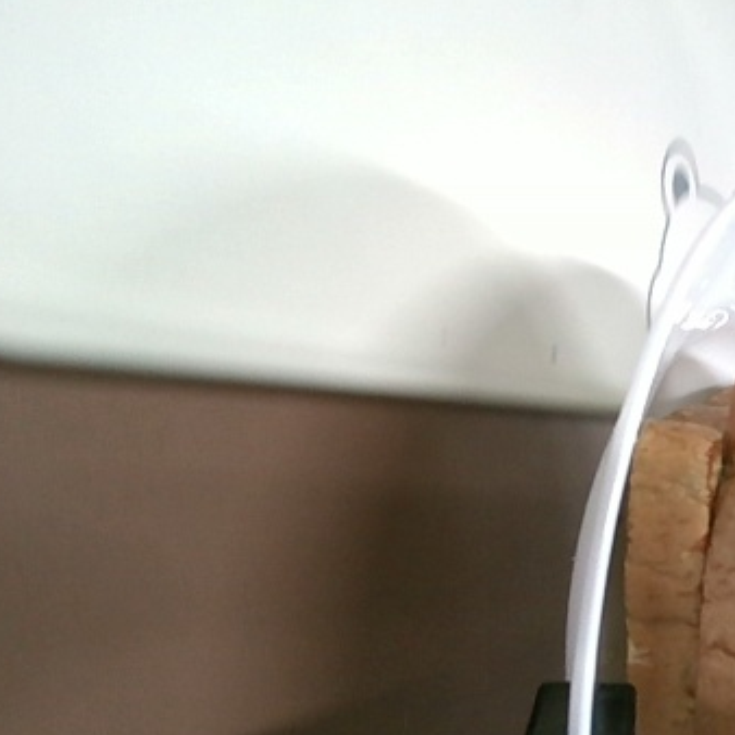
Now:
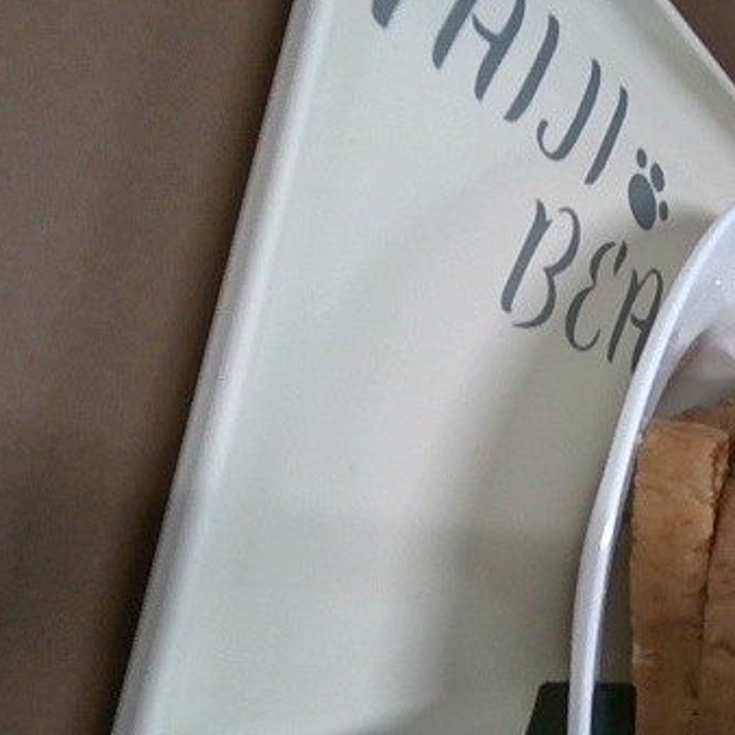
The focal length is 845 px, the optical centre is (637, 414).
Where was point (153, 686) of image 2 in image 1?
out of view
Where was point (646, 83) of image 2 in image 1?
out of view
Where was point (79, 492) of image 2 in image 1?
out of view
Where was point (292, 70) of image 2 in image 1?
out of view
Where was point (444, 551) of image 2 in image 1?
out of view
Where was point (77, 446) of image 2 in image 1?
out of view
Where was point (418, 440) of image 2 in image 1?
out of view
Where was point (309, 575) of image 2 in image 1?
out of view
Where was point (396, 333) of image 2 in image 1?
out of view
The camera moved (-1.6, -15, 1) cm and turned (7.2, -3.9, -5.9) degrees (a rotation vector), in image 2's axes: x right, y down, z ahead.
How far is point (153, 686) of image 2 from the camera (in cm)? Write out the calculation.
In image 1: out of view, so can't triangulate
Depth ≈ 11.3 cm
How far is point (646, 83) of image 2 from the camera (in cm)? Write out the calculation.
In image 1: out of view, so can't triangulate
Depth ≈ 21.0 cm
